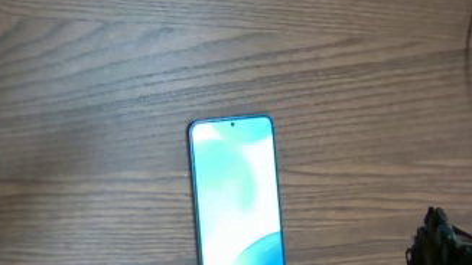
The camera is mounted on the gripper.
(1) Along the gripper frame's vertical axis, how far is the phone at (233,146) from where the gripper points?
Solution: Move the gripper 0.154 meters down.
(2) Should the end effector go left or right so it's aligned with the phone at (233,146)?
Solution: Looks like right.
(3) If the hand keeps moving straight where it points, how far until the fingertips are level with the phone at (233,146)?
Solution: 0.259 meters in the pointing direction.
